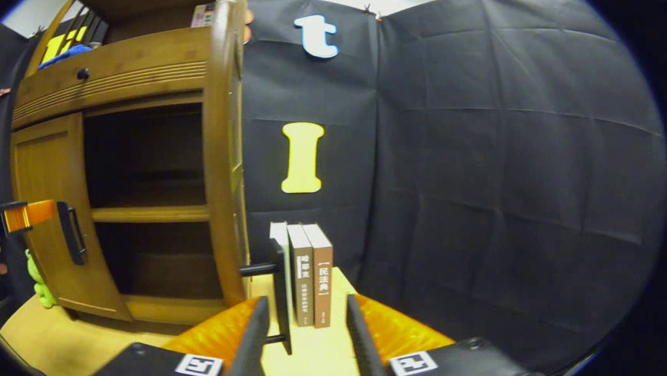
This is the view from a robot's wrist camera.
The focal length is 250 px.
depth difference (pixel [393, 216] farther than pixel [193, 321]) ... 687 mm
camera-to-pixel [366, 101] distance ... 1110 mm
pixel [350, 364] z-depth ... 407 mm
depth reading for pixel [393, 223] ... 1074 mm
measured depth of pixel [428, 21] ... 863 mm
